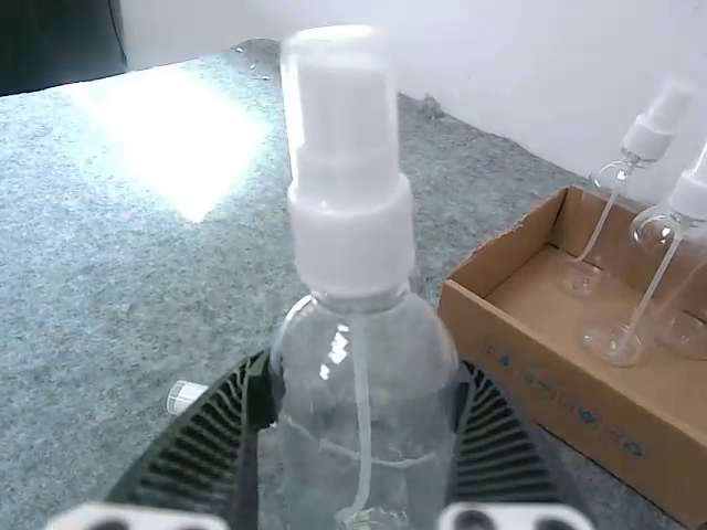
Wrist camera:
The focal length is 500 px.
Prompt: If I'm looking through this camera, how far away is pixel 80,480? (Unit: centimetres)
Response: Approx. 22.7 cm

Prompt: Can you measure pixel 249,57 to pixel 464,201? (Unit: centimetres)
Response: Approx. 37.9 cm

Prompt: What distance separates pixel 249,57 from the camera? (Unit: centimetres)
Response: Approx. 63.8 cm

Prompt: Is pixel 478,210 in front of pixel 415,395, as seen from the camera? True or false?
Response: False

Prompt: Pixel 547,305 or pixel 464,201, farther from camera?
Response: Pixel 464,201

